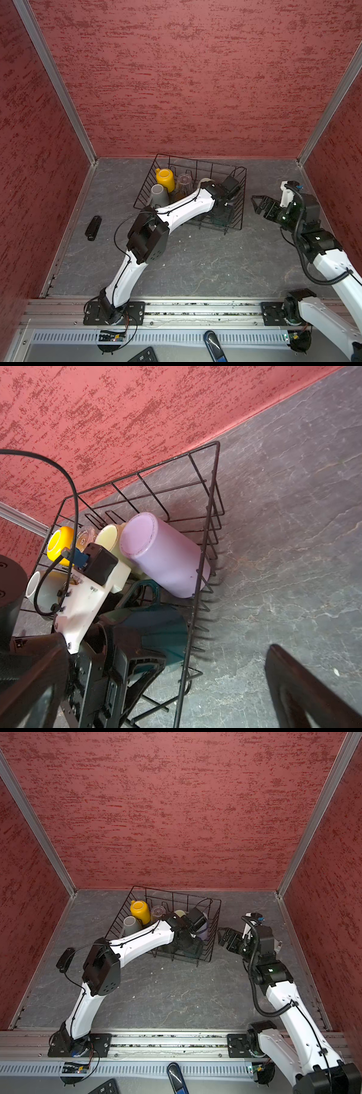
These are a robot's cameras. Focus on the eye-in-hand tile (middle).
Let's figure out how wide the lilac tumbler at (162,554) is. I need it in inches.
The lilac tumbler at (162,554): about 2.6 in.

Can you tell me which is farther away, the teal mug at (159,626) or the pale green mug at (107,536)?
I think the pale green mug.

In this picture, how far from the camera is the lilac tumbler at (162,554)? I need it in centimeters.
The camera is 24.3 cm from the lilac tumbler at (162,554).

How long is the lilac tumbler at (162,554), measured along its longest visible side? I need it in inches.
I'd say 4.7 in.

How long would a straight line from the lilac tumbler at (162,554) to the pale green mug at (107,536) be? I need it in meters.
Around 0.125 m, point to point.

